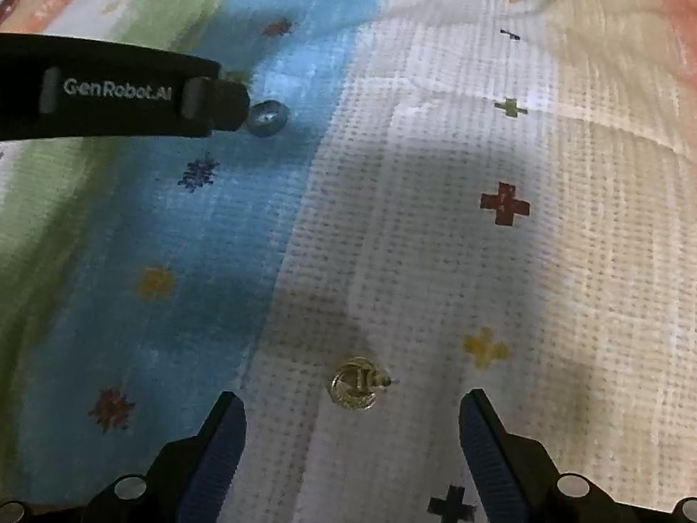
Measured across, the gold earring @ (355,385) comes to 0.7 in.
